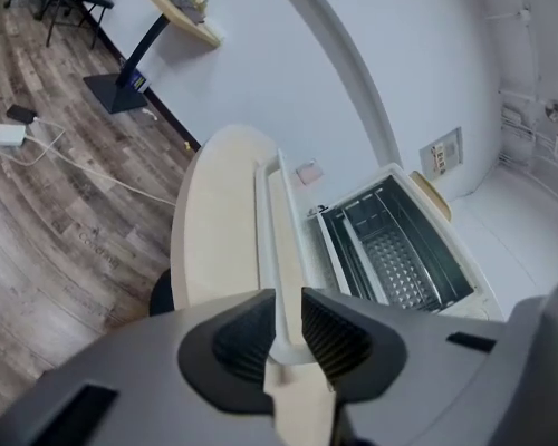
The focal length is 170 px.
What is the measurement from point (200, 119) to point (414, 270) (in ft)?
5.235

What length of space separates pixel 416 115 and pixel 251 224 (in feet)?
5.214

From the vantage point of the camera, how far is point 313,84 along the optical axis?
0.971m

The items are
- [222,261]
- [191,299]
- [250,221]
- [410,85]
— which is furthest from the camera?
[410,85]

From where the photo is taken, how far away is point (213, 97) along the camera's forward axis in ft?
3.382

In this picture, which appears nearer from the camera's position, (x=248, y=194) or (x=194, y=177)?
(x=194, y=177)

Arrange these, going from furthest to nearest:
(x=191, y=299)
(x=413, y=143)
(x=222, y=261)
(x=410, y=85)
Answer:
(x=413, y=143), (x=410, y=85), (x=222, y=261), (x=191, y=299)

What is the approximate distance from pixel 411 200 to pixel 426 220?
0.058 meters

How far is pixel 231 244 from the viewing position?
165 mm

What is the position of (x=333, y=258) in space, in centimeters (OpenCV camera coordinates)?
(11.7, 7.8, 35.4)

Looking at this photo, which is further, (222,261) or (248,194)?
(248,194)

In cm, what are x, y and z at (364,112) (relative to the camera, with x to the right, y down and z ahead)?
(67.7, -87.8, 107.6)

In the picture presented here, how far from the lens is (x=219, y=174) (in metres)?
0.195

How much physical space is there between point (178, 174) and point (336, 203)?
3.749ft

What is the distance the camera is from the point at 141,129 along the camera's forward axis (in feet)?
2.953

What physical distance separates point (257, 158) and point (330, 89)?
3.773ft

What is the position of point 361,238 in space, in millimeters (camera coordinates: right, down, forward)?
(284, 56, 548)

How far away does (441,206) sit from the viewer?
11.33 inches

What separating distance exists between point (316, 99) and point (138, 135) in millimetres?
1301

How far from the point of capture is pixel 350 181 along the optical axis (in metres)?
1.479

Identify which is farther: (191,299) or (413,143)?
(413,143)

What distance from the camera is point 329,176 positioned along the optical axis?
1.459 m

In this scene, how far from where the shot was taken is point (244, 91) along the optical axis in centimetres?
101.4
